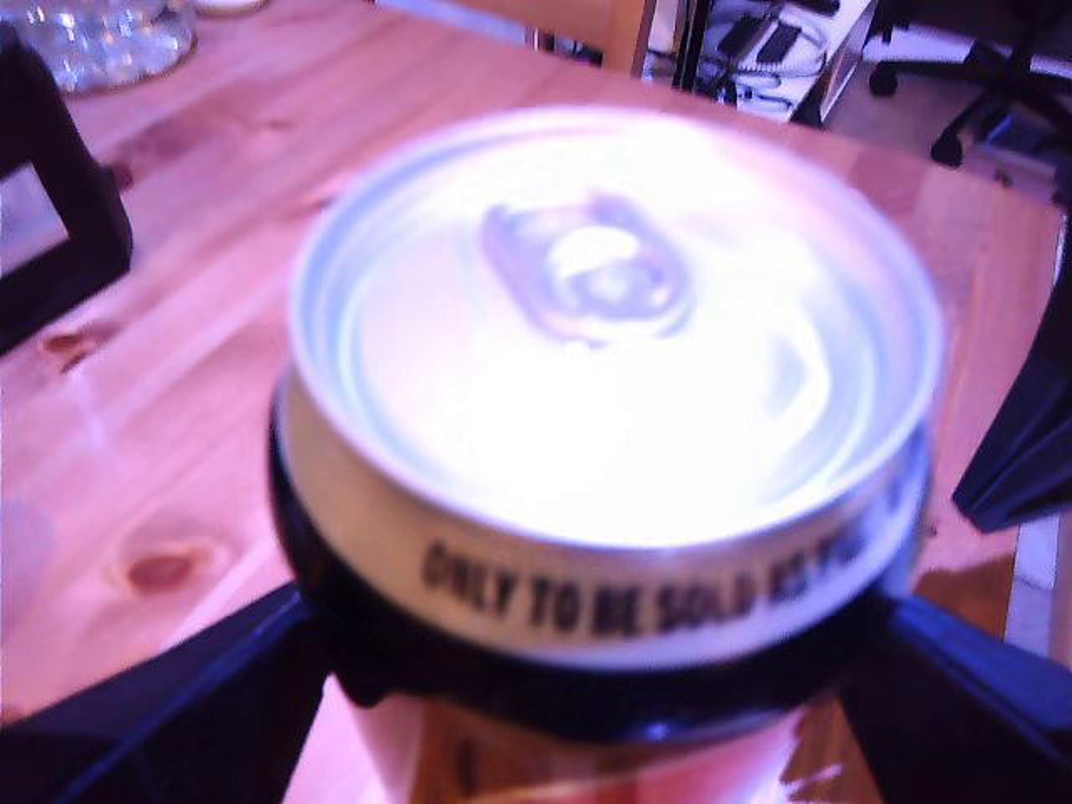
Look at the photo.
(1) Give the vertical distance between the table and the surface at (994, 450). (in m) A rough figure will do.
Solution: It's 0.13 meters up.
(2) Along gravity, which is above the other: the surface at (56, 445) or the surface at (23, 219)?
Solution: It's the surface at (23, 219).
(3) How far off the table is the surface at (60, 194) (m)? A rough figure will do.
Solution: It's 0.06 meters up.
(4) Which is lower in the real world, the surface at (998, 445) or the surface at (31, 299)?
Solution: It's the surface at (31, 299).
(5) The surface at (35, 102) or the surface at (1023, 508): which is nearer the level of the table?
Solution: It's the surface at (35, 102).
